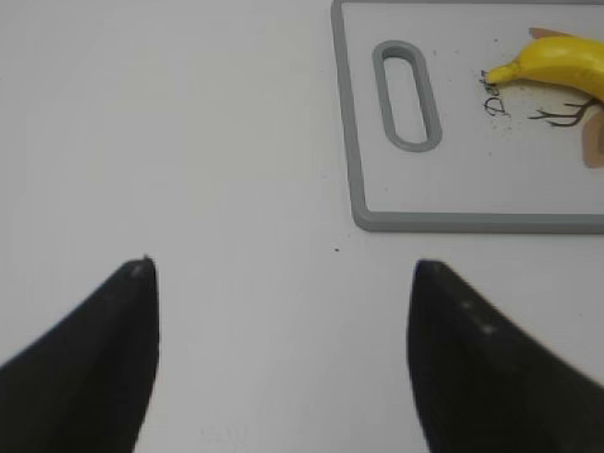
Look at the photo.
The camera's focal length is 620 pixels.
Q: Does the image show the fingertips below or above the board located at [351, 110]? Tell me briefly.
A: The fingertips appear below the board located at [351, 110] in the image.
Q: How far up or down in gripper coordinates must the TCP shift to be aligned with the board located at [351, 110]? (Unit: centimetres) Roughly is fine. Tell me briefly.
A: The gripper should go 6 cm down.
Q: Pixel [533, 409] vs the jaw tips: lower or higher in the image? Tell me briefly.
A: Pixel [533, 409] is lower in the image.
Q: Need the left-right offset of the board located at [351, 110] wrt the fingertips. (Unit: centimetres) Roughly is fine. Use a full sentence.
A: The lateral offset of the board located at [351, 110] from the gripper fingertips is 5 cm right.
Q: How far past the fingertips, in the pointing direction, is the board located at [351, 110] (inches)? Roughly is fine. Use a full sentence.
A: Moving straight along its axis, the tool tip reaches the level of the board located at [351, 110] after 13 in.
